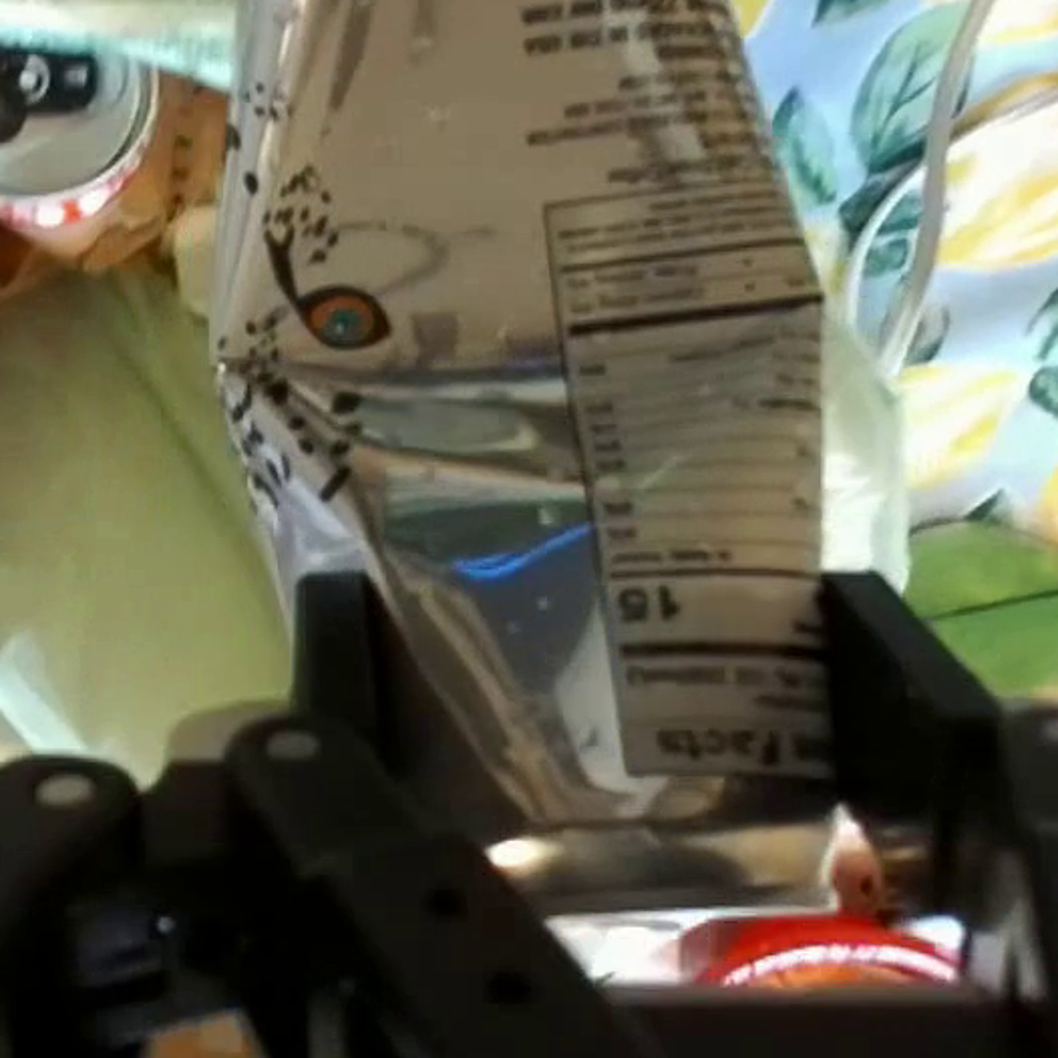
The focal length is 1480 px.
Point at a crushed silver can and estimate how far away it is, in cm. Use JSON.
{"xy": [513, 274], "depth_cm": 16.0}
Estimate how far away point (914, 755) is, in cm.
13.8
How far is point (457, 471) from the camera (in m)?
0.155
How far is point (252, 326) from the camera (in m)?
0.168
